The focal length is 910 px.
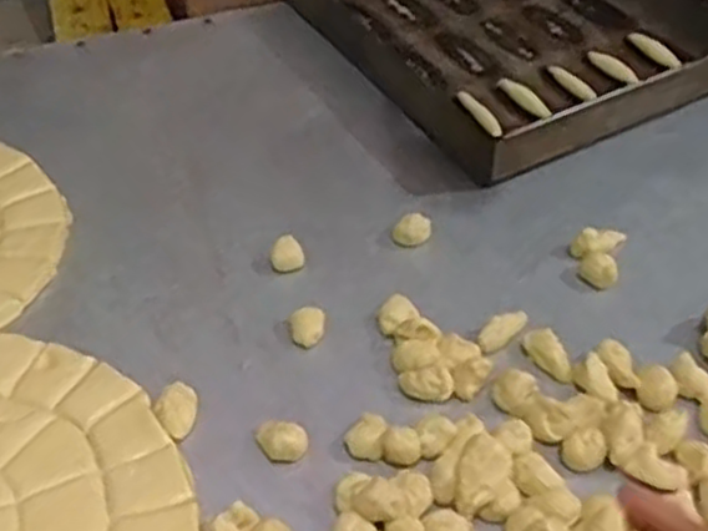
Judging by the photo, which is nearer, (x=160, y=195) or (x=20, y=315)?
(x=20, y=315)

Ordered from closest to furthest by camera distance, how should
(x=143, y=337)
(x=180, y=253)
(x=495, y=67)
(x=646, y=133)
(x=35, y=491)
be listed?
(x=35, y=491) < (x=143, y=337) < (x=180, y=253) < (x=646, y=133) < (x=495, y=67)

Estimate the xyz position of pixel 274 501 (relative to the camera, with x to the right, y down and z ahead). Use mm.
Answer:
(-53, 158, 608)

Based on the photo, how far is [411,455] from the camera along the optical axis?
62.6cm

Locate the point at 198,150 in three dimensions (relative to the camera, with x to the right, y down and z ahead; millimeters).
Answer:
(-154, -115, 904)

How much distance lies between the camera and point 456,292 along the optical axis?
77.0 centimetres

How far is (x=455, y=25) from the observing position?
1.04 metres

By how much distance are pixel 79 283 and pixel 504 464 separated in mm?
378

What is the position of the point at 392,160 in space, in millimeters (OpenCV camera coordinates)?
(37, -101, 871)

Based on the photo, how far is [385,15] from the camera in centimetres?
105.0

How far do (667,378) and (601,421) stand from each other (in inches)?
2.95

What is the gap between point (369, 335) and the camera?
2.328 feet

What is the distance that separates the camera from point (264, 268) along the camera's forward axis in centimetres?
76.5

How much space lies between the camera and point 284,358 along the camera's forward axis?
0.69 meters

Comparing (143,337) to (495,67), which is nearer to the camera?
(143,337)

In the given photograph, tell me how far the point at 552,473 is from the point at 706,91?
50.9cm

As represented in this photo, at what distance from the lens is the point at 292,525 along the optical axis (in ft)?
1.96

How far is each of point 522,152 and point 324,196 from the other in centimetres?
18.8

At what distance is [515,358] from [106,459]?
1.032ft

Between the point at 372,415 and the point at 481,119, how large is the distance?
0.38 m

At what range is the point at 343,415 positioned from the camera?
65.7 centimetres

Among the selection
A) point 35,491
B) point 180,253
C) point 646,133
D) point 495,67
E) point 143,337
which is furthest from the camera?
point 495,67

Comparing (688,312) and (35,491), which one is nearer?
(35,491)
